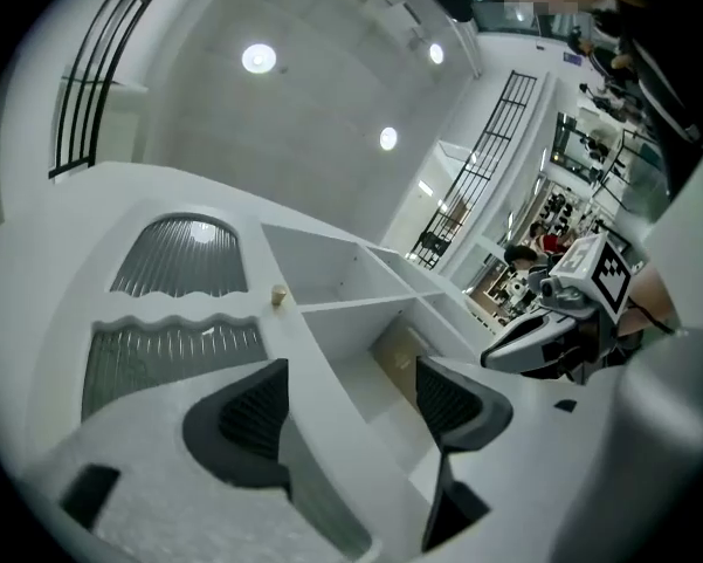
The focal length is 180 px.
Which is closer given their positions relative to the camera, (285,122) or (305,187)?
(285,122)

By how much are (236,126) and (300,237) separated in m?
4.242

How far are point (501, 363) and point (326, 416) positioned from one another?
0.173 m

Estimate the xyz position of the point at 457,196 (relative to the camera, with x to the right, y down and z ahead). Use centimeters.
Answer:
(301.1, -240.0, 423.5)

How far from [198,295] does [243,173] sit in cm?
458.6

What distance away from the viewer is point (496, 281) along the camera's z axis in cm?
658.1

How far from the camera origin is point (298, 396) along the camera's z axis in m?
0.144

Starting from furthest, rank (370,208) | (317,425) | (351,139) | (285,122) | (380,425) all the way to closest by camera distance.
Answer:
(370,208)
(351,139)
(285,122)
(380,425)
(317,425)

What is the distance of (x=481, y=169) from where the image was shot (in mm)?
3523

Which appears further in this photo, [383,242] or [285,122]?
[383,242]

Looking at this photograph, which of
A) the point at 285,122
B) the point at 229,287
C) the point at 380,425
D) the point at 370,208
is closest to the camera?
the point at 229,287

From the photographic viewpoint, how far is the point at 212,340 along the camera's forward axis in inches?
5.71

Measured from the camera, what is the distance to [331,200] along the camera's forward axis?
496.8 cm

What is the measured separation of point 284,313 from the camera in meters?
0.219

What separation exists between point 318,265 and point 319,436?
56.5 cm

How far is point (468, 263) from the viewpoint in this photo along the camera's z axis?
4.308m

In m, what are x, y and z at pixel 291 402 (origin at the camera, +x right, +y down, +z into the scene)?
(-0.053, 0.108, 0.137)

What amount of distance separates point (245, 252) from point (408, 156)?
6.158 metres

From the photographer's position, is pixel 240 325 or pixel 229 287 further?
pixel 229 287

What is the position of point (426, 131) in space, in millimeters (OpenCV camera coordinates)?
(2341, -4670, 4232)

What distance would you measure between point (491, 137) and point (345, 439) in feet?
20.023

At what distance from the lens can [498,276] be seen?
6.517 m

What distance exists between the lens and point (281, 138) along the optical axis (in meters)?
3.171
